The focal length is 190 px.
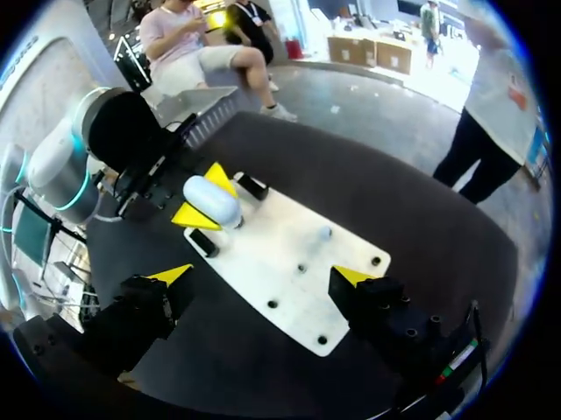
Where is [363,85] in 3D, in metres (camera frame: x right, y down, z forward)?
(1.159, -1.477, 1.730)

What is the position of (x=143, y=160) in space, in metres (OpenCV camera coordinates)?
(-0.123, -0.043, 0.147)

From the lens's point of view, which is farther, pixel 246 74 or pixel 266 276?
pixel 246 74

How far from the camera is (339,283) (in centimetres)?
9.8

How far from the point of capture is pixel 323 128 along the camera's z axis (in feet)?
4.735

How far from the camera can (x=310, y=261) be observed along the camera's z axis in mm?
232

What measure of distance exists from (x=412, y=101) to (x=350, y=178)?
2194 mm

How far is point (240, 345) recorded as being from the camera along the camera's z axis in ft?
0.645

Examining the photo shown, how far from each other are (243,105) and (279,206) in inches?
41.44

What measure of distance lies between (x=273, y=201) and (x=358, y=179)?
0.148 m

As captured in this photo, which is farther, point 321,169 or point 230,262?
point 321,169

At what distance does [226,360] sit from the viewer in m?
0.187

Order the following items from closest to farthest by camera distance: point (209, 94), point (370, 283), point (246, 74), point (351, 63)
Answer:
1. point (370, 283)
2. point (209, 94)
3. point (246, 74)
4. point (351, 63)

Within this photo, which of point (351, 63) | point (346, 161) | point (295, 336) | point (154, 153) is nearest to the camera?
point (154, 153)

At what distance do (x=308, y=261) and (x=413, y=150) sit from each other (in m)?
1.497

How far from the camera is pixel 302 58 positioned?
2.438 metres

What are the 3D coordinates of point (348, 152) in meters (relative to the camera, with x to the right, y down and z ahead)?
(0.148, -0.097, 0.318)

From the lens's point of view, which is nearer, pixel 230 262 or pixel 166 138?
pixel 166 138

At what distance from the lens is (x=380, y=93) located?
158.0 cm

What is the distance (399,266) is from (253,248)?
21.1 cm

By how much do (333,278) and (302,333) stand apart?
13.6 cm

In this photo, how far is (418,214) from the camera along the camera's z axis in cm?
22.1

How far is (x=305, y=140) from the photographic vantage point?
35.9 cm
